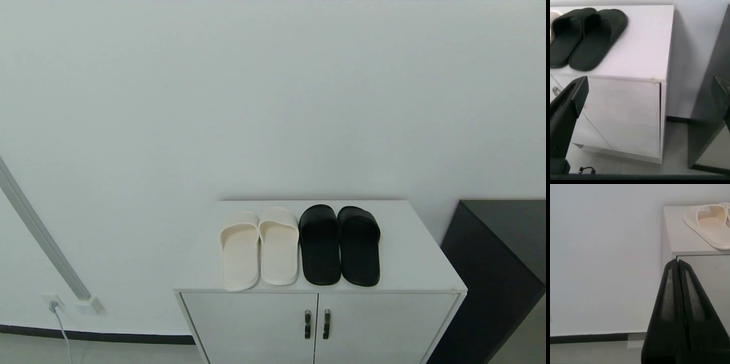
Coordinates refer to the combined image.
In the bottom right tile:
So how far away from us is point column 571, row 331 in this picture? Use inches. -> Point column 571, row 331 sits about 32.3 in away.
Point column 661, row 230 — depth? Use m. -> It's roughly 0.522 m from the lens.
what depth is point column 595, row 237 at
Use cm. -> The depth is 54.5 cm.
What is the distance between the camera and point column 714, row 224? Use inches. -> It's about 12.9 in away.
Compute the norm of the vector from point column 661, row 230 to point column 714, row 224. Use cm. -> Approximately 21.2 cm.
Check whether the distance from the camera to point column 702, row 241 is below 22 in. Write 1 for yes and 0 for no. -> 1
